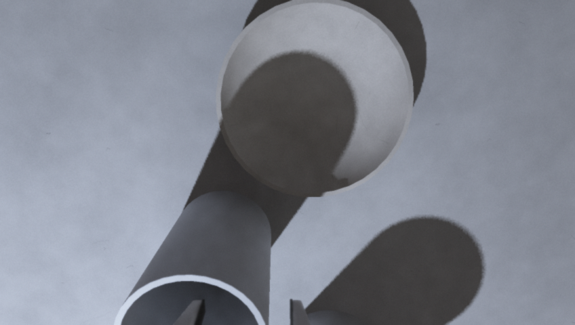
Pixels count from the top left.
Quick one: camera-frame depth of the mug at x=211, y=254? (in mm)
About 181 mm.
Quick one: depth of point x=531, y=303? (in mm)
About 306 mm.
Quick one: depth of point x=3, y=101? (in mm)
About 251 mm.
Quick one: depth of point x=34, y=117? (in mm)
About 254 mm.
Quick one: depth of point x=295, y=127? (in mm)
About 258 mm.
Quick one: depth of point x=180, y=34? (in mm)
About 243 mm.
